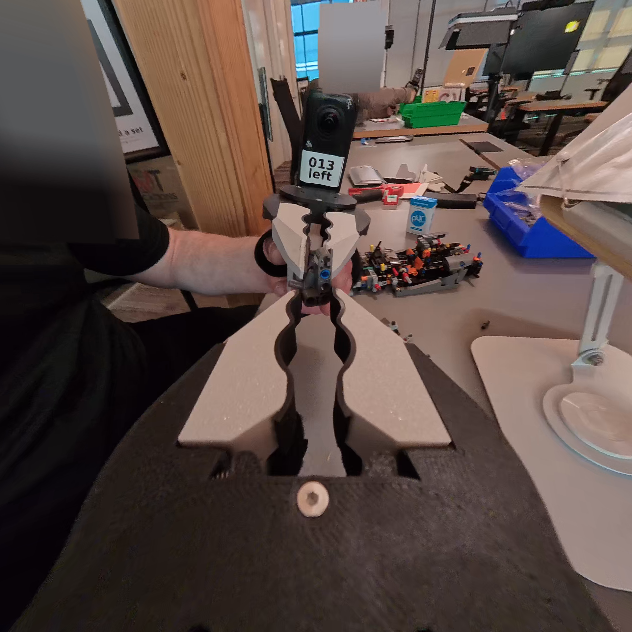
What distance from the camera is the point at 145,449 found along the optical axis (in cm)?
6.1

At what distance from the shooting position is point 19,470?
20.1cm

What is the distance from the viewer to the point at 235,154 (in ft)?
1.939

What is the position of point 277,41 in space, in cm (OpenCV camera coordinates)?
(-58.8, -418.0, 403.5)

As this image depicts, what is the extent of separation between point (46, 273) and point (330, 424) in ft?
1.012

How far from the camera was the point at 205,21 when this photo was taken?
0.461 metres

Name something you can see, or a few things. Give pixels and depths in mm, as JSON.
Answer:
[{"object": "small box", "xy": [420, 215], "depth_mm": 546}, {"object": "partly built lego car chassis", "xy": [417, 270], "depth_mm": 437}, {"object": "small grey lego sub-assembly", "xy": [317, 273], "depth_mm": 143}]

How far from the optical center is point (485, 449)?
0.062 m

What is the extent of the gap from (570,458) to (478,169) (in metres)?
0.876

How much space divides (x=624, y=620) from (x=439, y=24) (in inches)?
302.65

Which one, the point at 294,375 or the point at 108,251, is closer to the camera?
the point at 294,375

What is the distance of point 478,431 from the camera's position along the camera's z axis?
0.216ft

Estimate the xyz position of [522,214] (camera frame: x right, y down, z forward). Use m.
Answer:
(0.424, -0.208, 0.544)

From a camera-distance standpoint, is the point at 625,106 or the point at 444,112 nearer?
the point at 625,106

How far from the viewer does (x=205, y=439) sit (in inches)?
2.49

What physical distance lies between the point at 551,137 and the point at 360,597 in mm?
4760

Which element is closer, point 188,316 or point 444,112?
point 188,316

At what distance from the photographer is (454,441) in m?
0.064
